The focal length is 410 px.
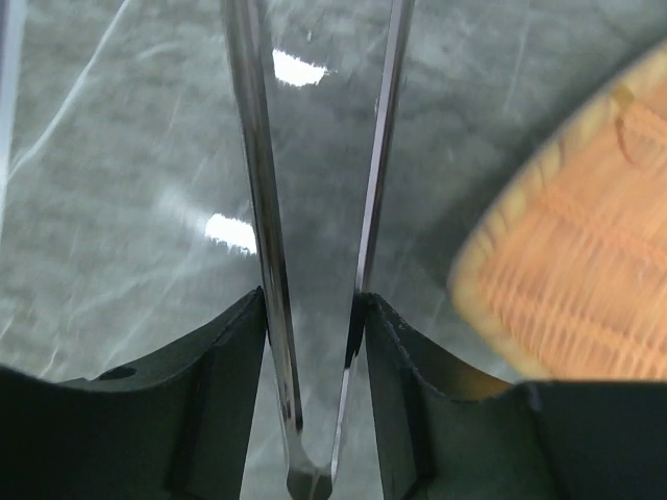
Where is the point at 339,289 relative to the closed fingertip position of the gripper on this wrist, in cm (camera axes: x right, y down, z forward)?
(0.9, -0.2, 3.1)

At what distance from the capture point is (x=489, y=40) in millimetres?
148

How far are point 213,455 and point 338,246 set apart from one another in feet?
0.340

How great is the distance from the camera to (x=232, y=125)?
158 millimetres

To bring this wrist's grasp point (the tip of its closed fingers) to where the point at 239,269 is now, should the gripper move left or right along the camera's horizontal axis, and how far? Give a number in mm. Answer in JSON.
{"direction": "left", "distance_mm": 34}

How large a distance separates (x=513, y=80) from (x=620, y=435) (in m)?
0.152

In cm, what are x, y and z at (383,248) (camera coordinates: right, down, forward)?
(2.2, -0.2, 17.4)

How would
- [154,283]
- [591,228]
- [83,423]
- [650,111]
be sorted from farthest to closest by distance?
[154,283], [591,228], [650,111], [83,423]

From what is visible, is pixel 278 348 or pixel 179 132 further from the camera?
pixel 278 348

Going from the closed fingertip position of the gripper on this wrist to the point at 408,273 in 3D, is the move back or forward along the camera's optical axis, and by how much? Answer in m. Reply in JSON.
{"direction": "forward", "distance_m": 0.029}

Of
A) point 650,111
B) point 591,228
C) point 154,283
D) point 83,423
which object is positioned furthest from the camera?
point 154,283

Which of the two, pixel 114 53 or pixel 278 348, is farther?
pixel 278 348

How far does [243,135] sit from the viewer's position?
0.159m

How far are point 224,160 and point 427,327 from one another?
11.5 cm

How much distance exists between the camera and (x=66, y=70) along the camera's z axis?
151 millimetres

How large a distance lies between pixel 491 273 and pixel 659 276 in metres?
0.084

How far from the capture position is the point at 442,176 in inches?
6.48

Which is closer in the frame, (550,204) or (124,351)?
(550,204)

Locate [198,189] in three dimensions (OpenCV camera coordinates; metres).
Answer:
(-0.054, -0.026, 0.166)

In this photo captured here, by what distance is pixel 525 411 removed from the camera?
3.5 cm

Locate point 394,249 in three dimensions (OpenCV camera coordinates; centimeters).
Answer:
(2.7, -0.1, 17.5)

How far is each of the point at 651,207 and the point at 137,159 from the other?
7.88 inches

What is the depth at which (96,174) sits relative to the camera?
0.163 meters

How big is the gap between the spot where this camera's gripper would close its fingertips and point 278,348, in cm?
4.7

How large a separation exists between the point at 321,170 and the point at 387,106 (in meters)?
0.035

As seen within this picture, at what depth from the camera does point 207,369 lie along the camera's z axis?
0.266ft

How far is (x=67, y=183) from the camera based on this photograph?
16.5cm
